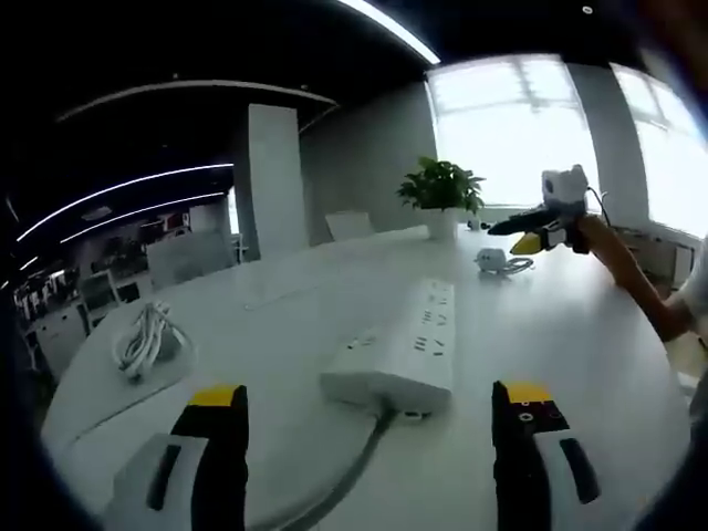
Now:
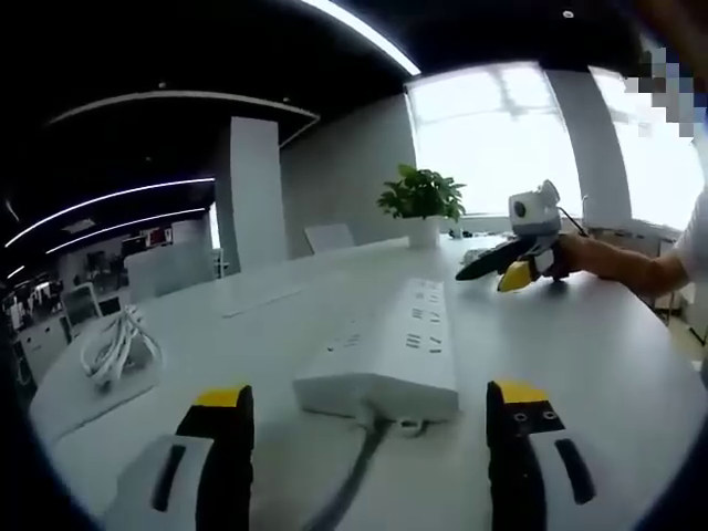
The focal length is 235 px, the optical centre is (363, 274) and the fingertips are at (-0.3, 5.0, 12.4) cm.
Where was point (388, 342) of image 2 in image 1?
[398, 344]
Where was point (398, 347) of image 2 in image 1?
[407, 349]
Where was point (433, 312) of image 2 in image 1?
[441, 315]
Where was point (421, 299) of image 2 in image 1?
[432, 302]
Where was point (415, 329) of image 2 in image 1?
[423, 331]
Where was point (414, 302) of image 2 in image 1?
[425, 305]
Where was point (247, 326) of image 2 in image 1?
[270, 320]
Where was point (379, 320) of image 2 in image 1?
[393, 321]
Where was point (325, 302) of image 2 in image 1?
[345, 297]
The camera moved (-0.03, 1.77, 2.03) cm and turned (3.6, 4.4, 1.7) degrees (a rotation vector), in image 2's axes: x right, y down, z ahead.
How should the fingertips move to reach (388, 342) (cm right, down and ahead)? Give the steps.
Same point in image 1: (398, 344)
Lens distortion: small
Without the rotation = (398, 344) rotated by (-3.6, -4.4, -1.7) degrees = (383, 359)
Parallax in y = 359 - 342 = 17 px
Pixels from centre = 359 - 274 = 85 px
Depth = (focal length × move down - pixels from centre × move ahead) / parallax = (235 × 1.77 - 85 × 2.03) / 17 = (415.95 - 172.55) / 17 = 243.4 / 17 = 14.3 cm
Right of the camera ≈ 1.6 cm
Down from the camera ≈ 4.3 cm
From the fingertips = (right, down, depth) - fingertips = (1.6, 4.3, 14.3) - (-0.3, 5.0, 12.4) = (1.9, -0.7, 1.9) cm
Would the fingertips close on that exact spot? no
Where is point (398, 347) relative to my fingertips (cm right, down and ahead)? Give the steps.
Same point in image 1: (407, 349)
Lens distortion: small
Without the rotation = (407, 349) rotated by (-3.6, -4.4, -1.7) degrees = (392, 364)
Parallax in y = 364 - 347 = 17 px
Pixels from centre = 364 - 274 = 90 px
Depth = (focal length × move down - pixels from centre × move ahead) / parallax = (235 × 1.77 - 90 × 2.03) / 17 = (415.95 - 182.7) / 17 = 233.25 / 17 = 13.7 cm
Right of the camera ≈ 2.2 cm
Down from the camera ≈ 4.5 cm
From the fingertips = (right, down, depth) - fingertips = (2.2, 4.5, 13.7) - (-0.3, 5.0, 12.4) = (2.5, -0.5, 1.3) cm
Would the fingertips close on that exact spot? maybe
